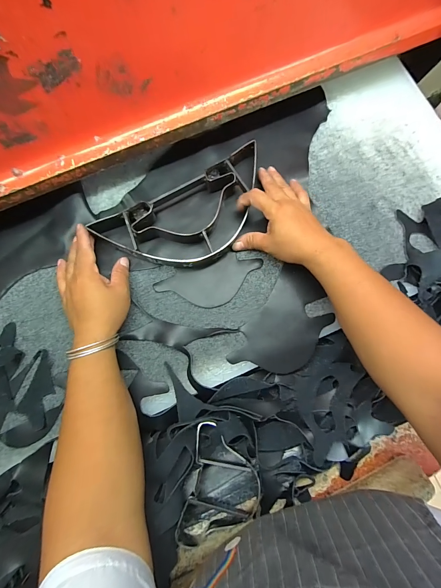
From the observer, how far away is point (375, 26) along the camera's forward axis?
1.259 feet

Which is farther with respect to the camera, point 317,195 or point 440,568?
point 317,195

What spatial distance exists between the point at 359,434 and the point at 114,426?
30.1cm

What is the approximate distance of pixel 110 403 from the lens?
314 millimetres

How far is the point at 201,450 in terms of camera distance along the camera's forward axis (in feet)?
1.265

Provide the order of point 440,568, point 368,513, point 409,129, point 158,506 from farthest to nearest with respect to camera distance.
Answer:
point 409,129 > point 158,506 > point 368,513 > point 440,568

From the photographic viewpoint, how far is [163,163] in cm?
44.2

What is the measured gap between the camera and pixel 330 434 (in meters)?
0.348

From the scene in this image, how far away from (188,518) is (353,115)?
0.641m

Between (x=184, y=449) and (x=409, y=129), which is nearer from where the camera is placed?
(x=184, y=449)

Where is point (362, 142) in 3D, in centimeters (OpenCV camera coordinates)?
(22.7, -24.2, 45.0)

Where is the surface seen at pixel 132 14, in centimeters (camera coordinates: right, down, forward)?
(-8.1, -25.8, 25.9)

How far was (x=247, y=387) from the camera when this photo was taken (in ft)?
1.244

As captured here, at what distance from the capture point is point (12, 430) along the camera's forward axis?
1.162 ft

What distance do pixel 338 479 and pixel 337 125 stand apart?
0.523 meters

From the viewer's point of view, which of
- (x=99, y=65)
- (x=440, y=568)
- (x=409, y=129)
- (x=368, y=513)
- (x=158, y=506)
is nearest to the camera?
(x=440, y=568)

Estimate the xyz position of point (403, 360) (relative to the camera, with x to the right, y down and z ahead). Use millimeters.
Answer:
(195, 71, 301)

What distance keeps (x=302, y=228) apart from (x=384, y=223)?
6.55 inches

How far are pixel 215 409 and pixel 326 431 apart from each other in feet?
0.470

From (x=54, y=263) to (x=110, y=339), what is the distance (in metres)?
0.156

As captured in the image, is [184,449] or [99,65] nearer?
[99,65]

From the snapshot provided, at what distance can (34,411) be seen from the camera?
35.9 cm

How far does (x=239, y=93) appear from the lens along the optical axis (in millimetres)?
381
